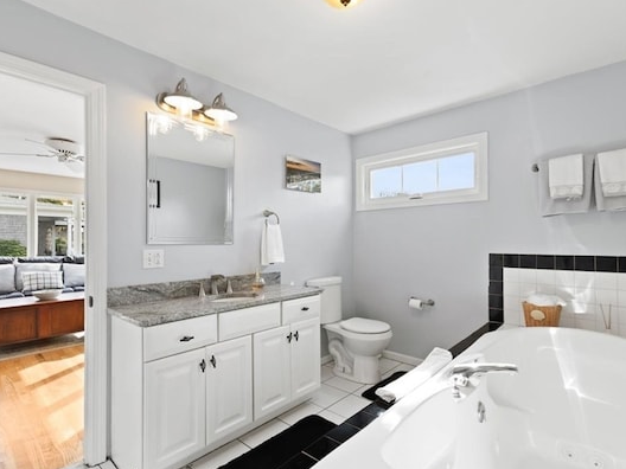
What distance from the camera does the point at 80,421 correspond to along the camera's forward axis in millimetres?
2282

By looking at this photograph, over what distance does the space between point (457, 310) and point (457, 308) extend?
20 mm

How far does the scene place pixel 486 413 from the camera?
66.9 inches

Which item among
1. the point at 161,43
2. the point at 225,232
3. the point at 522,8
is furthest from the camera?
the point at 225,232

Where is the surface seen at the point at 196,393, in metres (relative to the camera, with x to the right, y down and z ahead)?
(-0.61, 0.83, 1.78)

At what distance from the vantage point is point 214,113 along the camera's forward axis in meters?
2.27

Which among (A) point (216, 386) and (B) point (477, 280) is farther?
(B) point (477, 280)

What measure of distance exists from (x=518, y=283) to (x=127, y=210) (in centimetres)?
270

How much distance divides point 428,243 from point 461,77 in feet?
4.37

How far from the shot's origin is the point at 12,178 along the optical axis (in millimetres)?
5629

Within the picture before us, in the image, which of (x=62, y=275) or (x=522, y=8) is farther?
(x=62, y=275)

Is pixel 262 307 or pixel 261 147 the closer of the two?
pixel 262 307

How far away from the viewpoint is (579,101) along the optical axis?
2298 mm

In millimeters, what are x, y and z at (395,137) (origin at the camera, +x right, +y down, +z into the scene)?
(789, -919, 3260)

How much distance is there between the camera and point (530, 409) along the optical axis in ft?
6.10

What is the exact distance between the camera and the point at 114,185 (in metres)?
1.93

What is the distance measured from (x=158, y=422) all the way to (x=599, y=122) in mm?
3155

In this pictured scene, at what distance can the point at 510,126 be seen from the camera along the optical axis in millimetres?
2577

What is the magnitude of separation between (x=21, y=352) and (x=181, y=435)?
3.14 m

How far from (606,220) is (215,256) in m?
2.62

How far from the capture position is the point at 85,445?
5.97 ft

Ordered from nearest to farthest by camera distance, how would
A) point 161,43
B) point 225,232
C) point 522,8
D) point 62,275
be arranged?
point 522,8
point 161,43
point 225,232
point 62,275

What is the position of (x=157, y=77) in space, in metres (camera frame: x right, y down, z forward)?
(-0.95, -0.96, 2.12)
